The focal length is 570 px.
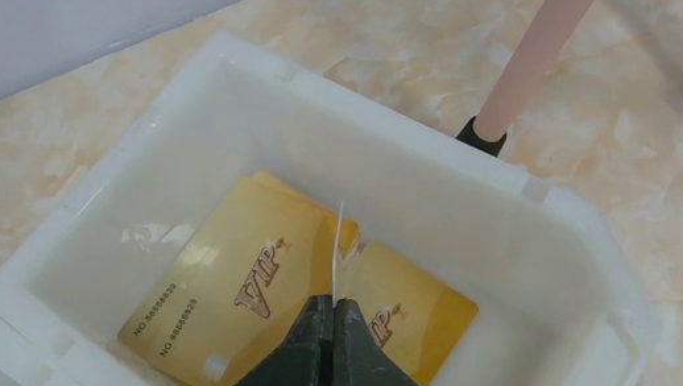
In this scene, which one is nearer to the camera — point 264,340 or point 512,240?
point 512,240

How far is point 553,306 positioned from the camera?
199 millimetres

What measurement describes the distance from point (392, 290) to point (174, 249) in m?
0.09

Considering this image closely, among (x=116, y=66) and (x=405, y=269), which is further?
(x=116, y=66)

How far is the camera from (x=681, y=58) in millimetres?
278

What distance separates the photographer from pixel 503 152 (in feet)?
0.87

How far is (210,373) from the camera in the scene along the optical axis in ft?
0.68

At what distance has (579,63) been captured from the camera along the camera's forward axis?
283mm

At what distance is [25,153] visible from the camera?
11.46 inches

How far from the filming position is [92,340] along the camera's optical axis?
0.16 meters

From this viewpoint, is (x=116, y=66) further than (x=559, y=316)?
Yes

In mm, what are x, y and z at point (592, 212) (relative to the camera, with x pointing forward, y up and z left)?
(163, -6, -71)

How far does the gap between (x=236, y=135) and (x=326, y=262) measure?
0.06 meters

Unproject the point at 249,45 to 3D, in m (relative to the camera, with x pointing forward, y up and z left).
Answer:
(0.203, 0.051, 0.032)

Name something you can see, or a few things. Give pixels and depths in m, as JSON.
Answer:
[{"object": "tray", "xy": [383, 110], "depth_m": 0.184}, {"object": "thin card", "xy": [335, 273], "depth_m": 0.221}]

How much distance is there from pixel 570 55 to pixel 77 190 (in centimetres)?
23.1

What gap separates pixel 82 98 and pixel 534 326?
251mm

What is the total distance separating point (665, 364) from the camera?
213mm
